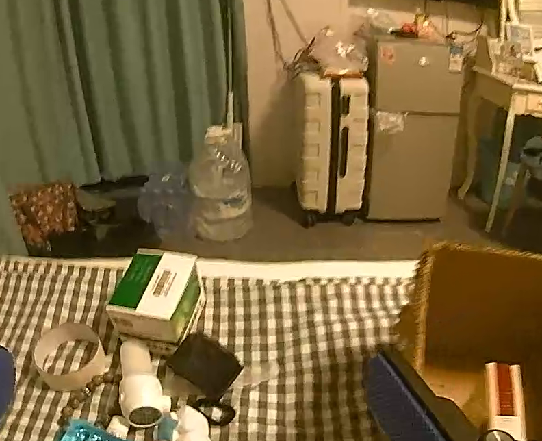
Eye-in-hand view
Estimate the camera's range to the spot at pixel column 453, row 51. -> 60.3 inches.
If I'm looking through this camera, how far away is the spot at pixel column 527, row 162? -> 57.1 inches.
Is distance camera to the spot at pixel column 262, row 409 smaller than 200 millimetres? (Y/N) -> N.
